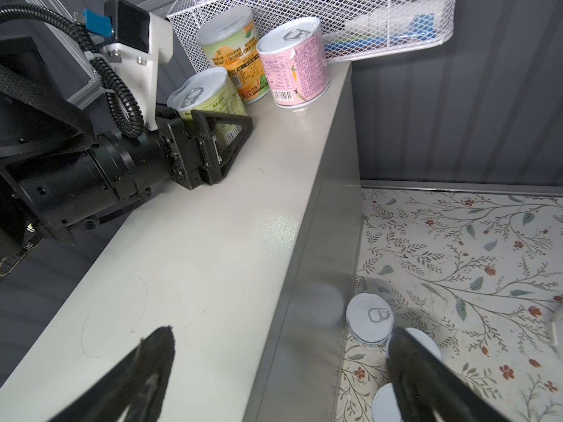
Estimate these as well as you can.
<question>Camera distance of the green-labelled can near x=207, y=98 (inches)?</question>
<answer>9.5 inches</answer>
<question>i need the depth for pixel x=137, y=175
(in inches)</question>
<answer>8.4 inches</answer>
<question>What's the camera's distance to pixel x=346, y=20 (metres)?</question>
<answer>0.332 metres</answer>
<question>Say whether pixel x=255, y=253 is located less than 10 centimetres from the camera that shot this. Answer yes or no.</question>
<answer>no</answer>
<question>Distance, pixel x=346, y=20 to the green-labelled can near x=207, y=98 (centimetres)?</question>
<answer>24.1 centimetres</answer>
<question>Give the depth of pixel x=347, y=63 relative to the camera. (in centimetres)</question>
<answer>31.0 centimetres</answer>
